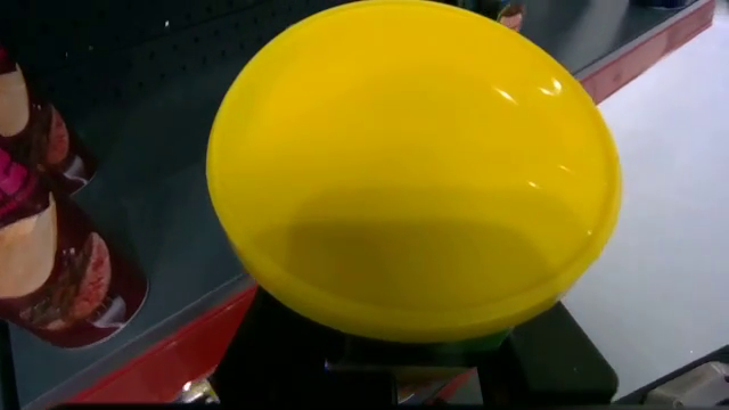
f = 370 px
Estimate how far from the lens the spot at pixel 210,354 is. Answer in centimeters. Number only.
23.9

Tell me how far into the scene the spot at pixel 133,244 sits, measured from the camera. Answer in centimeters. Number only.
27.4

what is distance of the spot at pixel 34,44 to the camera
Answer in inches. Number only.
13.4

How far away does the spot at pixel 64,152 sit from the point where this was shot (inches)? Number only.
11.6

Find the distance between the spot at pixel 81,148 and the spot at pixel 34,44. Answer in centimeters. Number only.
12.0

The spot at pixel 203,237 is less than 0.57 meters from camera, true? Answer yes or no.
yes

